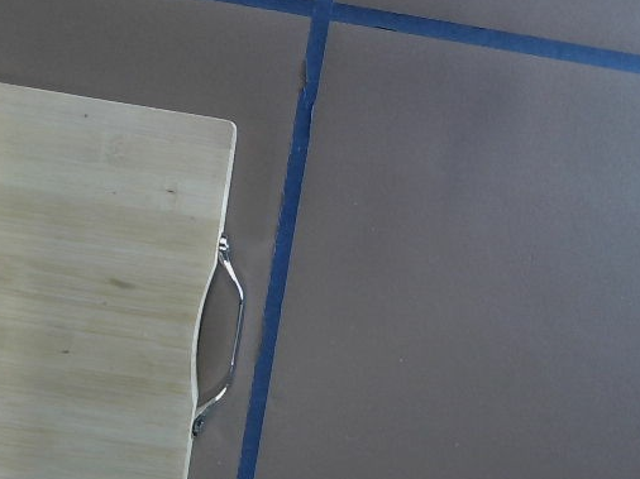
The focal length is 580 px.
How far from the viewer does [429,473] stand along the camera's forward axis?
356 millimetres

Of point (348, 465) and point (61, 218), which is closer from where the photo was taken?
point (61, 218)

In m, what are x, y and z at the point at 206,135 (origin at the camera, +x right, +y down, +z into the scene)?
(-0.063, -0.058, 0.324)

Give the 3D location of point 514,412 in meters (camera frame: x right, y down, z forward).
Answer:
(0.117, 0.104, 0.355)

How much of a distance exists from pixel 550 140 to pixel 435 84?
75 mm

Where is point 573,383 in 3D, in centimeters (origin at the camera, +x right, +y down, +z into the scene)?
(15.2, 8.7, 35.6)

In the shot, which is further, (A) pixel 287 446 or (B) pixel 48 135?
(A) pixel 287 446

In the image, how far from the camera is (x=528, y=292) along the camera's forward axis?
350mm

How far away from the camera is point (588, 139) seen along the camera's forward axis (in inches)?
13.57

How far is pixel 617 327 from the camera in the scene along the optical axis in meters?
0.35

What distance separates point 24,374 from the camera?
328 mm

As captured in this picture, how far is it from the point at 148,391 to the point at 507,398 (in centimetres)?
21.2

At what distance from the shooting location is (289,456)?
0.35 meters

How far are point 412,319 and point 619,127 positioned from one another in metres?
0.17

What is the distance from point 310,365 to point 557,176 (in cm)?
18.3

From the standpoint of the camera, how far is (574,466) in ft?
1.18

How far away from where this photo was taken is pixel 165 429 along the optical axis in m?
0.34

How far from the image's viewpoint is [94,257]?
32.5 cm

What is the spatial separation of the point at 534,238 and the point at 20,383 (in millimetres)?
308

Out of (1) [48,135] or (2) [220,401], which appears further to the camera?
(2) [220,401]

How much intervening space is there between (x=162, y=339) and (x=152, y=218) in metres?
0.07
